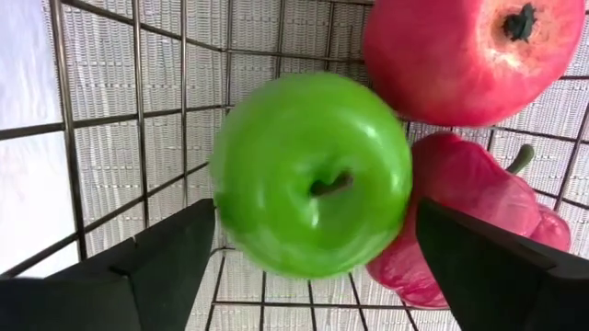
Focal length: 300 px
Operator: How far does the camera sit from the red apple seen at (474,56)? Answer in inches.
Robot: 3.8
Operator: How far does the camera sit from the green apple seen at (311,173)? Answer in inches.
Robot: 3.8
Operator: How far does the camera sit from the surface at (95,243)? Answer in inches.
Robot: 6.9
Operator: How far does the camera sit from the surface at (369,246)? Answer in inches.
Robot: 4.1
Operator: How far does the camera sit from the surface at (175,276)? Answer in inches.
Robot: 3.0
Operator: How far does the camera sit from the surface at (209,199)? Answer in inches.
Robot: 4.1
